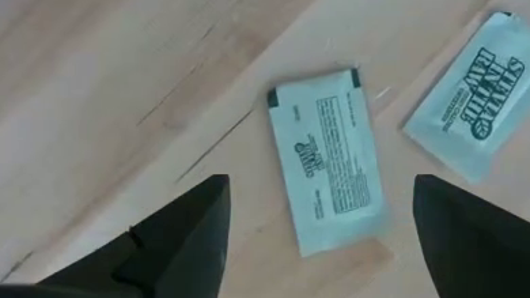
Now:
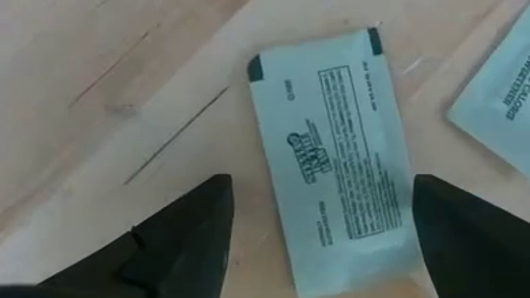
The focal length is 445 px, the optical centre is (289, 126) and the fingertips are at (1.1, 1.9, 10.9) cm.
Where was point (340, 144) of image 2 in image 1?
[330, 150]
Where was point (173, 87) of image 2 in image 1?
[213, 110]
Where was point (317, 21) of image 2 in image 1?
[316, 62]
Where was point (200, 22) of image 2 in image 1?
[232, 62]
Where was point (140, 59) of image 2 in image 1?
[188, 90]
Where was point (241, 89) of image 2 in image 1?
[262, 112]
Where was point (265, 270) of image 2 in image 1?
[279, 236]
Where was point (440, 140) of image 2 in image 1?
[398, 146]
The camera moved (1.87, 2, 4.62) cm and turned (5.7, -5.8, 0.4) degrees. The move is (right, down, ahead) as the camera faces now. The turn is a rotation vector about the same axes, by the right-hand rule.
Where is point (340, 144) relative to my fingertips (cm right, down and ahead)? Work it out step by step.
In image 1: (330, 150)
Lens distortion: small
With the camera's turn undone = (330, 150) rotated by (-5.7, 5.8, -0.4) degrees = (377, 195)
Shift in y = 195 - 144 = 51 px
Pixels from centre = 195 - 126 = 69 px
Depth = (focal length * move down - pixels from centre * move ahead) / shift = (445 * 2 - 69 * 4.62) / 51 = (890 - 318.78) / 51 = 571.22 / 51 = 11.2 cm
Right of the camera = (x - centre x) * depth / focal length = (340 - 289) * 11.2 / 445 = 1.3 cm
Down from the camera = (y - centre y) * depth / focal length = (144 - 126) * 11.2 / 445 = 0.5 cm
Offset = (right, down, depth) - fingertips = (1.3, 0.5, 11.2) - (1.1, 1.9, 10.9) = (0.2, -1.4, 0.3) cm
Between the fingers? maybe
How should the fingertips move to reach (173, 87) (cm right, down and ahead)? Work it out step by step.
In image 1: (213, 110)
Lens distortion: small
With the camera's turn undone = (213, 110) rotated by (-5.7, 5.8, -0.4) degrees = (259, 155)
Shift in x = 259 - 173 = 86 px
Pixels from centre = 259 - 289 = -30 px
Depth = (focal length * move right - pixels from centre * move ahead) / shift = (445 * 1.87 - (-30) * 4.62) / 86 = (832.15 - (-138.6)) / 86 = 970.75 / 86 = 11.3 cm
Right of the camera = (x - centre x) * depth / focal length = (173 - 289) * 11.3 / 445 = -2.9 cm
Down from the camera = (y - centre y) * depth / focal length = (87 - 126) * 11.3 / 445 = -1.0 cm
Offset = (right, down, depth) - fingertips = (-2.9, -1.0, 11.3) - (1.1, 1.9, 10.9) = (-4.0, -2.9, 0.4) cm
Between the fingers? no
